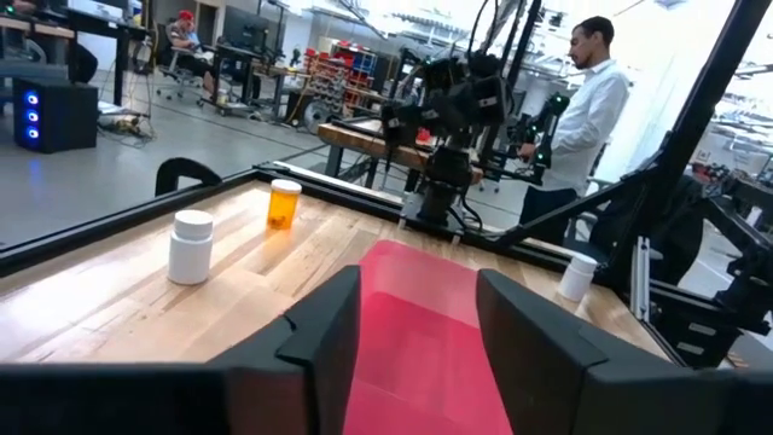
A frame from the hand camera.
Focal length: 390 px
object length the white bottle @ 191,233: 8 centimeters.
